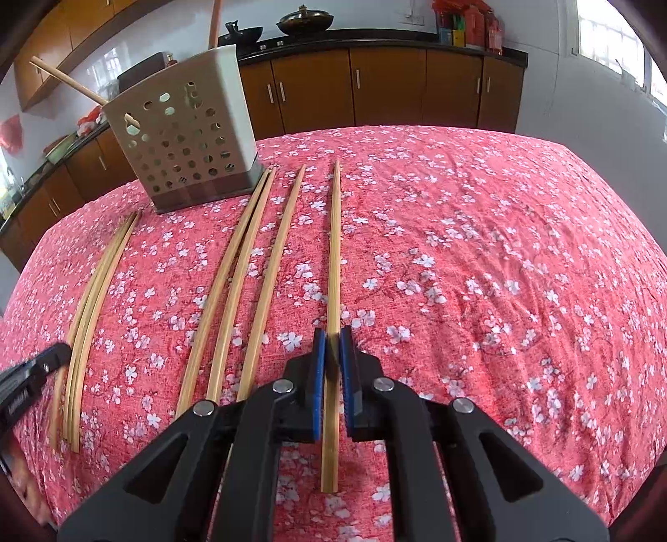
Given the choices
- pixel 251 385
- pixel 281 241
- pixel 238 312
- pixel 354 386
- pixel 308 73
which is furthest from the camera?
pixel 308 73

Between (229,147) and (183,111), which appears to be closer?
(183,111)

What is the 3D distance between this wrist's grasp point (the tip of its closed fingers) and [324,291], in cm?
3.0

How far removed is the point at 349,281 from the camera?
5.83 inches

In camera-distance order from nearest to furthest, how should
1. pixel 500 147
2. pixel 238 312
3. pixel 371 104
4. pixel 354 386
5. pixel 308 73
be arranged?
pixel 354 386, pixel 238 312, pixel 500 147, pixel 308 73, pixel 371 104

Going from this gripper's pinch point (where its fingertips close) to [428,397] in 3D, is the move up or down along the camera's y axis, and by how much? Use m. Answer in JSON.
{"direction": "down", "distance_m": 0.021}

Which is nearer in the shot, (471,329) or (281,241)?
(471,329)

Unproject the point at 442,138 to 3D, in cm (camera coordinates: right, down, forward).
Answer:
(14.2, -17.3, 28.2)

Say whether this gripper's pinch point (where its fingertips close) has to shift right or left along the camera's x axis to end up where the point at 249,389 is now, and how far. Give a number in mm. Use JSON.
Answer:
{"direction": "left", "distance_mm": 41}

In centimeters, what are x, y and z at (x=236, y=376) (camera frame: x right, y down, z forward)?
(-4.9, 5.3, 11.6)

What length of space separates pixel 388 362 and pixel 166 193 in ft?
0.811

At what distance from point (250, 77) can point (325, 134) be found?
101.7 centimetres

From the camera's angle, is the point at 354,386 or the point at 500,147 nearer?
the point at 354,386

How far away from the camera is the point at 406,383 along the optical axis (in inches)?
4.22

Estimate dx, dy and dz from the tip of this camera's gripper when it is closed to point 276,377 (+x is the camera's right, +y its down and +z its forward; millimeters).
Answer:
(-28, 15, -15)

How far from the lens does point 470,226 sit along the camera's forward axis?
168mm

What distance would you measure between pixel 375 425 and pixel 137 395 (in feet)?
0.457

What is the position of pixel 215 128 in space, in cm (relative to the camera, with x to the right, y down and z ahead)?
(-9.5, -11.5, 16.9)

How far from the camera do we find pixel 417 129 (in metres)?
0.302

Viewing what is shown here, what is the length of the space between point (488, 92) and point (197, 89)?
64.03 inches

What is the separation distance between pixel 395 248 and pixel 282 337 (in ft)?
0.290

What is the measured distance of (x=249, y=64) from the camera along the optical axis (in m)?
0.850

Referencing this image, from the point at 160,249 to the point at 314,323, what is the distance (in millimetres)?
158

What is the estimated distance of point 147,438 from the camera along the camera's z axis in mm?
90

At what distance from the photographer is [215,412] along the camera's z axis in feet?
0.206

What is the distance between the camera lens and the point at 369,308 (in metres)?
0.135

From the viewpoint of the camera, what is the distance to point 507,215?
0.177 metres
